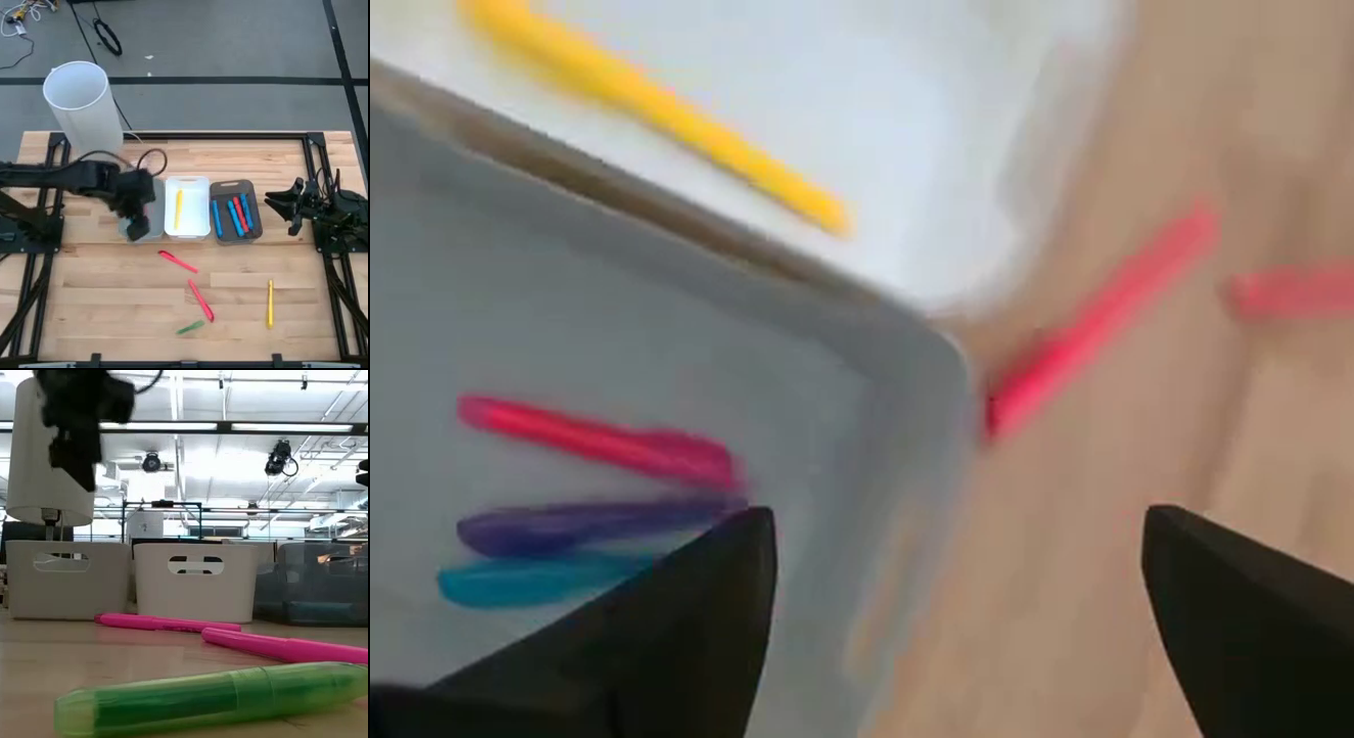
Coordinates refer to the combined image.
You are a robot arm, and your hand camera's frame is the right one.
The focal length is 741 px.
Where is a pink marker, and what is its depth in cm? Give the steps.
Pixel: (598, 438)
Edge pixels: (460, 398), (735, 472)
Apparent size = sqrt((735 - 460)**2 + (472 - 398)**2) = 285 px
Actual size ~ 8.8 cm
Depth = focal length * actual size / apparent size = 741 * 8.8 / 285 = 22.9 cm
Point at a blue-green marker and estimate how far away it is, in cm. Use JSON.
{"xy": [530, 581], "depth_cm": 23.5}
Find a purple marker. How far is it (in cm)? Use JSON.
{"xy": [587, 526], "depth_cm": 23.8}
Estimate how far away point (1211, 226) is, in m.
0.301
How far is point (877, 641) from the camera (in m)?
0.268
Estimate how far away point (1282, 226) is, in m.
0.310
